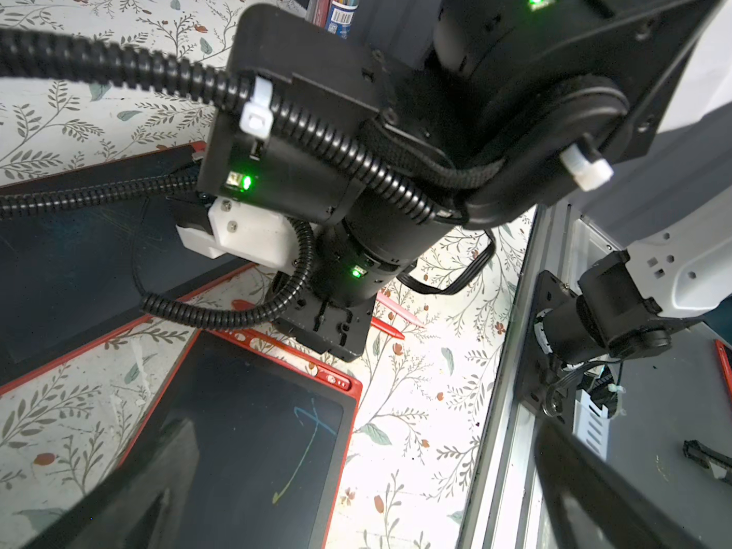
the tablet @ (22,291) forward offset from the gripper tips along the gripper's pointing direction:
0.136 meters
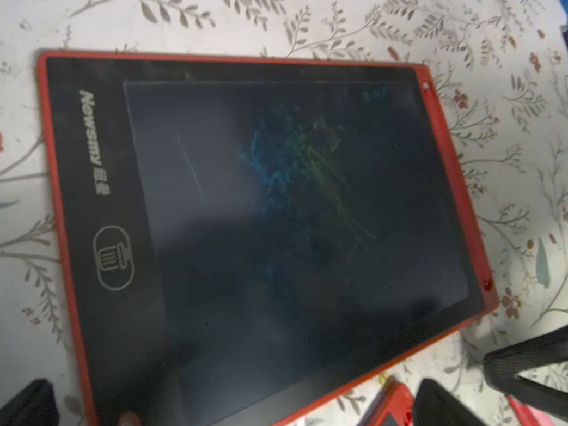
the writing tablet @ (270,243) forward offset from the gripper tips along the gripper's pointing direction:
0.066 meters
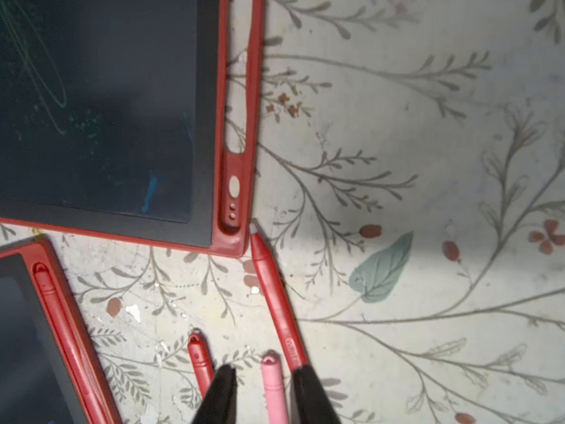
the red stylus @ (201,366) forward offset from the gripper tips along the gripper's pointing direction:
0.041 meters
